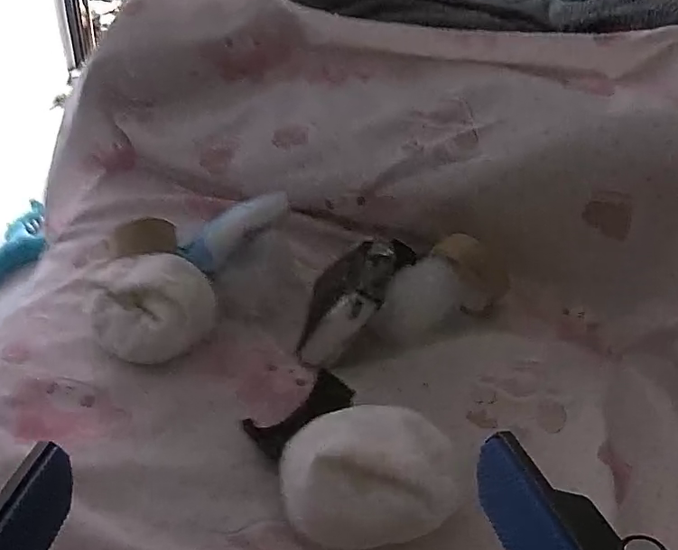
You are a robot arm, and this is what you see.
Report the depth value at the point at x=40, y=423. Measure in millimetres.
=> 235
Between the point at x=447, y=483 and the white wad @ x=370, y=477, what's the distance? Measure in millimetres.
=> 28
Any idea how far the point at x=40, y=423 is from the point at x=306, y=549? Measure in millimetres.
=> 143
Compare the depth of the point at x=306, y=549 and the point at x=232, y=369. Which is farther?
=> point at x=232, y=369
